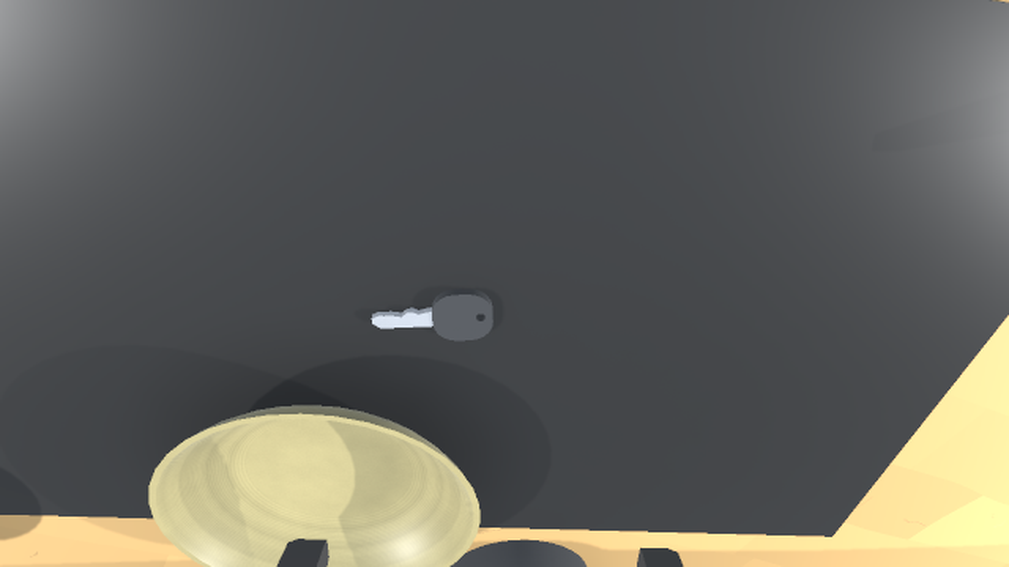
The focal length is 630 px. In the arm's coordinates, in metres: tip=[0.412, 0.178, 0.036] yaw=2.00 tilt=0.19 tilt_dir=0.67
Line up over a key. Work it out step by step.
Key: at (446, 315)
Going straight down, the gripper lands at: (478, 201)
Error right in the image ≈ -0.012 m
Error up in the image ≈ -0.051 m
Image right, in the arm's axes = (cos(yaw), sin(yaw)) = (cos(2.00), sin(2.00)) = (-0.416, 0.909)
Image up, in the arm's axes = (-sin(yaw), cos(yaw)) = (-0.909, -0.416)
Move = error right × image right + error up × image up = -0.012 × (-0.416, 0.909) + (-0.051) × (-0.909, -0.416) = (0.051, 0.010) m
Goal = tip + move = (0.412, 0.178) + (0.051, 0.010) = (0.463, 0.188) m
Distance to move = √(0.051² + 0.010²) = 0.052 m
Lined up to begin with (within 0.02 m)? 0.052 ≥ 0.02, so no
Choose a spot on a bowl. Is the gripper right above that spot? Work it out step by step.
Bowl: at (314, 492)
Going straight down, the gripper lands at: (478, 201)
Error right in the image ≈ -0.082 m
Error up in the image ≈ -0.170 m
Image right, in the arm's axes = (cos(yaw), sin(yaw)) = (cos(2.00), sin(2.00)) = (-0.416, 0.909)
Image up, in the arm's axes = (-sin(yaw), cos(yaw)) = (-0.909, -0.416)
Move = error right × image right + error up × image up = -0.082 × (-0.416, 0.909) + (-0.170) × (-0.909, -0.416) = (0.189, -0.004) m
Goal = tip + move = (0.412, 0.178) + (0.189, -0.004) = (0.601, 0.174) m
Distance to move = √(0.189² + (-0.004)²) = 0.189 m
Lined up (within 0.02 m)? 0.189 ≥ 0.02, so no
